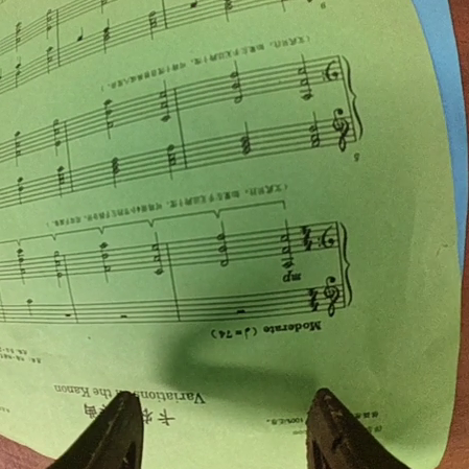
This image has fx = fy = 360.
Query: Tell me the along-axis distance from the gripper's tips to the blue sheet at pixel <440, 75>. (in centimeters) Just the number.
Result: 2.4
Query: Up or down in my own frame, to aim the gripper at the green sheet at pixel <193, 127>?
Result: up
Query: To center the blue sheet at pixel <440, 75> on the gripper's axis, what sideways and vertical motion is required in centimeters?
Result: right: 5.8, then up: 9.1
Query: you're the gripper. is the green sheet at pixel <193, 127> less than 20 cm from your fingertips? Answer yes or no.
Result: Yes
